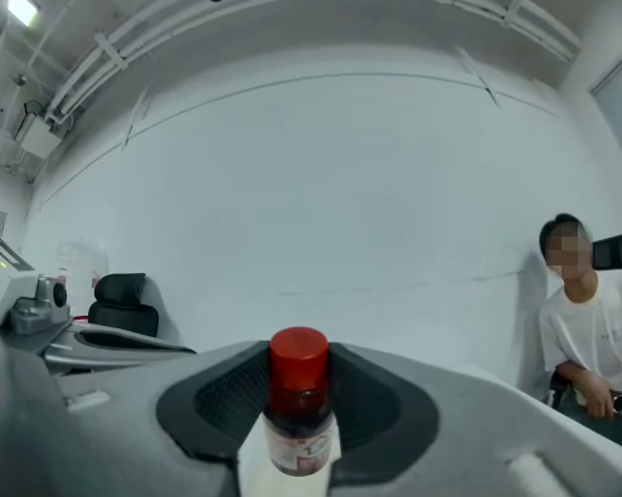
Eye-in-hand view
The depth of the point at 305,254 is 676mm.
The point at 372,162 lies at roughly 703mm from the camera.
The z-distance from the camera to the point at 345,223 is 677mm.
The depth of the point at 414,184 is 672mm.
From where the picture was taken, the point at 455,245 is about 622mm away.
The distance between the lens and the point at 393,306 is 616mm.
